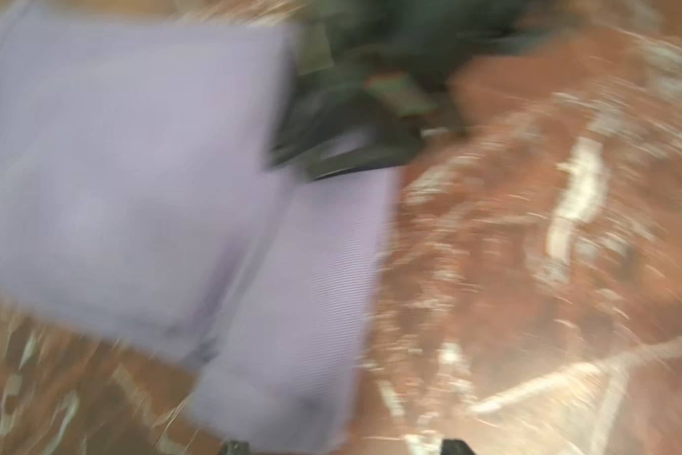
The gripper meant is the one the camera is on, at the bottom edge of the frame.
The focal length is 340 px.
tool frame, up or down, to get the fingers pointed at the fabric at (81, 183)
Move up.

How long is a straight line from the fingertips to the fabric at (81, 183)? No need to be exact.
Distance is 10 inches.

